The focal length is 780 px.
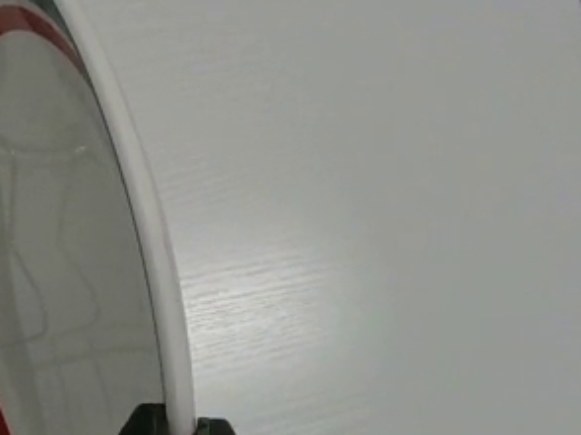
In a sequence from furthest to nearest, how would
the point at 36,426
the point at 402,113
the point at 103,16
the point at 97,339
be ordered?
the point at 402,113 → the point at 103,16 → the point at 36,426 → the point at 97,339

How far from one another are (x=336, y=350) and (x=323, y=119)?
121mm

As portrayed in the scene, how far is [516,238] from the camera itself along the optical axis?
17.73 inches

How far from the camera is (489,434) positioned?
1.386ft

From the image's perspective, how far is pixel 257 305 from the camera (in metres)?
0.392

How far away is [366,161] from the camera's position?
16.84 inches

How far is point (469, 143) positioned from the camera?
45.1 centimetres

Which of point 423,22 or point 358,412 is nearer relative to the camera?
point 358,412

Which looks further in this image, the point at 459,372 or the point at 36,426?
the point at 459,372

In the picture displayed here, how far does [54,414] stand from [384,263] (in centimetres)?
24.4

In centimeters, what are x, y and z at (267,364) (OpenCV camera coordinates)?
(-1.2, 7.4, 38.8)

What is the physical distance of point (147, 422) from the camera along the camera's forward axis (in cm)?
12.9

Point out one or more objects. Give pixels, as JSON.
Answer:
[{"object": "plate", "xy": [38, 283]}]

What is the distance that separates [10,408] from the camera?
0.223m

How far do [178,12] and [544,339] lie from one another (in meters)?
0.264

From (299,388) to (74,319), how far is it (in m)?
0.215

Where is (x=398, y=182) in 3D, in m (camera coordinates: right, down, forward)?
(0.056, -0.017, 0.432)

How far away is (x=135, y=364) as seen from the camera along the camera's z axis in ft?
0.579
